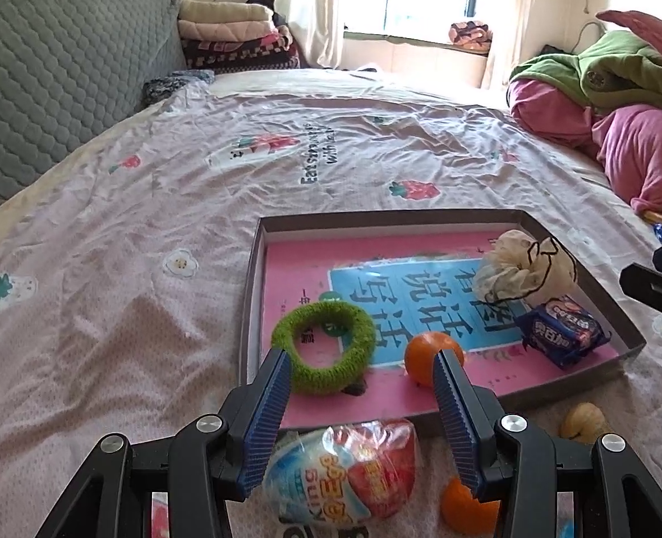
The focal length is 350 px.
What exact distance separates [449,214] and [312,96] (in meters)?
0.68

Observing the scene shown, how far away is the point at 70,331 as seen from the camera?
0.23 m

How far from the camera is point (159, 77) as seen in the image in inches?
45.54

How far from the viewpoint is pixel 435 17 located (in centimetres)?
268.2

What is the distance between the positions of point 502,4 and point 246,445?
11.109 ft

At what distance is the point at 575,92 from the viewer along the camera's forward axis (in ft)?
2.28

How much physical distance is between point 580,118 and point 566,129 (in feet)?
0.19

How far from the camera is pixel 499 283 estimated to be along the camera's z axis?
0.803ft

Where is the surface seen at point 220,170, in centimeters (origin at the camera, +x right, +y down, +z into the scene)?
(-16.3, -14.2, 47.4)

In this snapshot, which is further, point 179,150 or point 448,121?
point 448,121

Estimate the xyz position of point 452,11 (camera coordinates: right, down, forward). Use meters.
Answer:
(1.149, -2.612, 2.624)

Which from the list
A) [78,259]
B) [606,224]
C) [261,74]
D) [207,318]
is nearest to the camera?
[207,318]

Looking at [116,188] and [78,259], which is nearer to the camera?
[78,259]

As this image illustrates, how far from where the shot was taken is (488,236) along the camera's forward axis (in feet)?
1.19

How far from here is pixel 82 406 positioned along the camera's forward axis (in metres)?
0.19

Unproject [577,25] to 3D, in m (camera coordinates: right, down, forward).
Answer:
(2.250, -2.335, 2.023)

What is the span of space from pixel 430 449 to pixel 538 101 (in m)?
0.98

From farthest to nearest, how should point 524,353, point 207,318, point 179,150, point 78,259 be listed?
point 179,150, point 78,259, point 207,318, point 524,353

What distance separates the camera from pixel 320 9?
2.00 metres

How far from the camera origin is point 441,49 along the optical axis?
7.808ft

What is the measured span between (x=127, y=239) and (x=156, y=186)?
132mm

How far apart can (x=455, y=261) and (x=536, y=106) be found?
78.2 cm

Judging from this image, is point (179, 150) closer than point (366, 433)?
No
